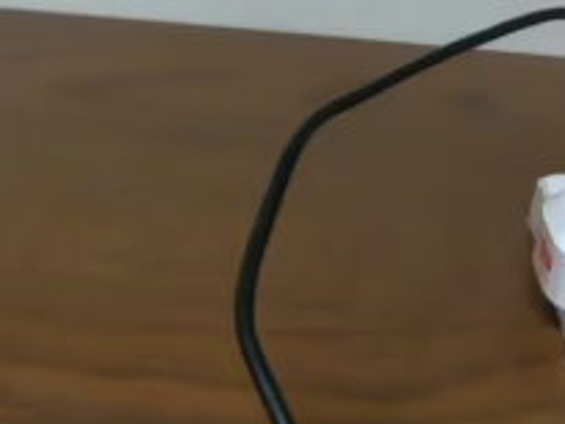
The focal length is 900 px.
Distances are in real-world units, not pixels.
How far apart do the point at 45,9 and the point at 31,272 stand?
283 millimetres

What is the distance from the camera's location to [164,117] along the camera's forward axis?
0.512m

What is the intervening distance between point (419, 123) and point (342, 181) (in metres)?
0.081

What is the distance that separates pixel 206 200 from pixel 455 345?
147mm

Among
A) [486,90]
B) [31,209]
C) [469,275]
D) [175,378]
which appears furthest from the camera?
[486,90]

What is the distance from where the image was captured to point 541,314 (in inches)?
14.79

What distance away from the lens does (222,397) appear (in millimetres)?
337

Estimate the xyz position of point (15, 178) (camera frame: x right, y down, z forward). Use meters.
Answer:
(-0.125, -0.016, 0.457)

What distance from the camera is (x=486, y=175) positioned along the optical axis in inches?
18.49

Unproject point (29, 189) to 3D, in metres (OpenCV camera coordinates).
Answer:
(-0.117, -0.011, 0.450)

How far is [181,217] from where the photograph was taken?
0.432m

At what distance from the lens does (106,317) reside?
37.4 cm

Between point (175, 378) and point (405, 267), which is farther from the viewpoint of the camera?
point (405, 267)

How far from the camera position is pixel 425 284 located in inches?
15.49

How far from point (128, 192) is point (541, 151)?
0.224m

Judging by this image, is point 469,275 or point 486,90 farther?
point 486,90

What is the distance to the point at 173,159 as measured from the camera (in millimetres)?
475

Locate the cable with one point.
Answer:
(247, 322)
